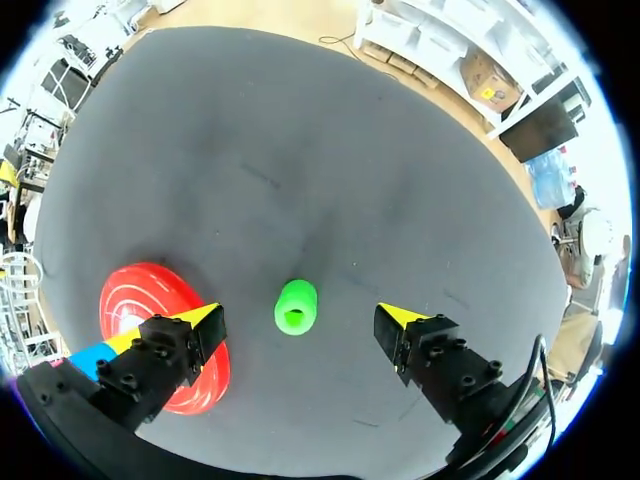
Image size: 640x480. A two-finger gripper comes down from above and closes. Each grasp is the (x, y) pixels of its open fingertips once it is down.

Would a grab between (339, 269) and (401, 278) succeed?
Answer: No

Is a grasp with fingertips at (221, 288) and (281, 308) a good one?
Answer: No

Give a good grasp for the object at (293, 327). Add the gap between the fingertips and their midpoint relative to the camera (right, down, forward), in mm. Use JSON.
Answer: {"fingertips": [[267, 292], [331, 309]], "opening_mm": 45, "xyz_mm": [-5, 46, 138]}

